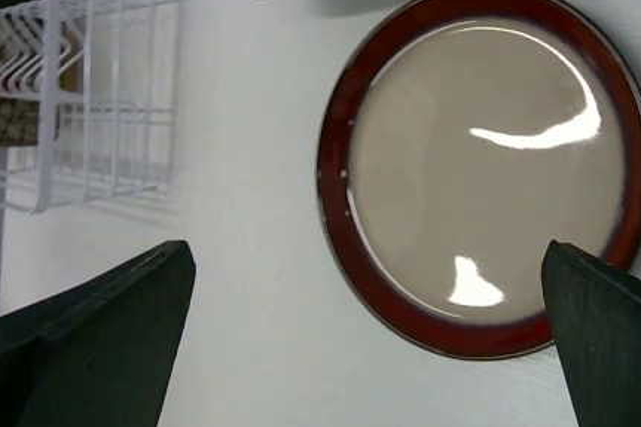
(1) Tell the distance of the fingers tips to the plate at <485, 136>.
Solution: approx. 7.8 inches
